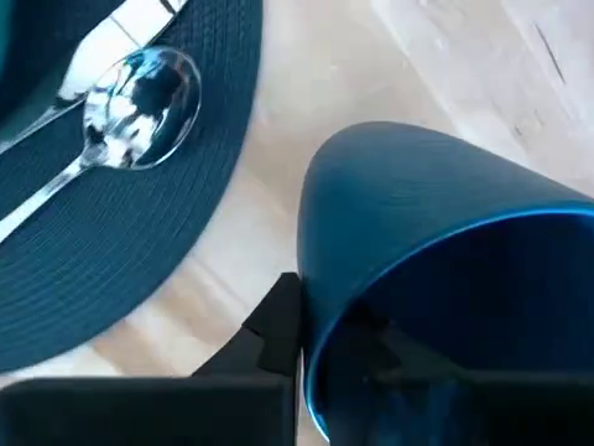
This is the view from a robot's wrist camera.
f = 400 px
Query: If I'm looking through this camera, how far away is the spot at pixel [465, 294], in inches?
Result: 5.5 inches
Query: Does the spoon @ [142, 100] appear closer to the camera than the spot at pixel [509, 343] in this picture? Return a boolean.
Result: false
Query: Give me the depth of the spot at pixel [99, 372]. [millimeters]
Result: 216 millimeters
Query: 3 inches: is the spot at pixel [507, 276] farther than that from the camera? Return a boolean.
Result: true
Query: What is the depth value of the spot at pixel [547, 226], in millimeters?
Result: 124 millimeters
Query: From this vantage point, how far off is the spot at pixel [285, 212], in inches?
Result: 7.9 inches
